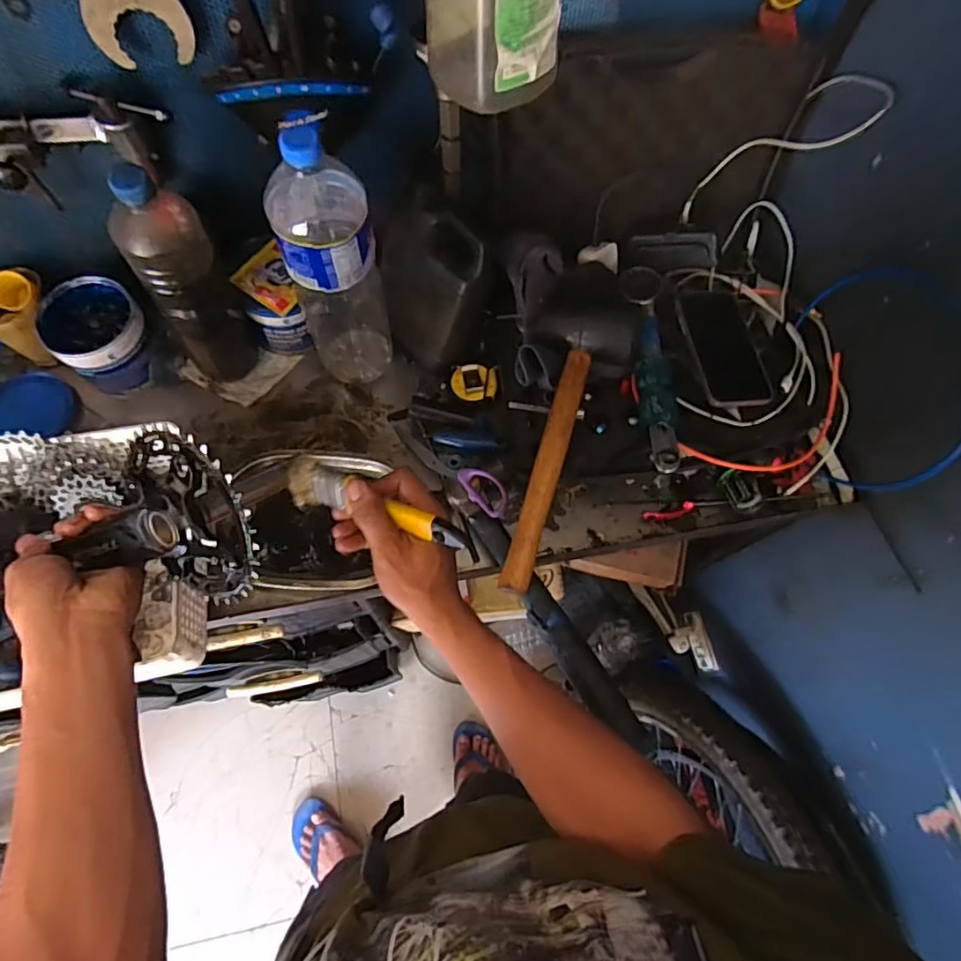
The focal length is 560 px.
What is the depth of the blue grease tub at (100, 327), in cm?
63.6
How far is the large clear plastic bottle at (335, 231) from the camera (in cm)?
57.6
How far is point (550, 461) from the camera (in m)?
0.56
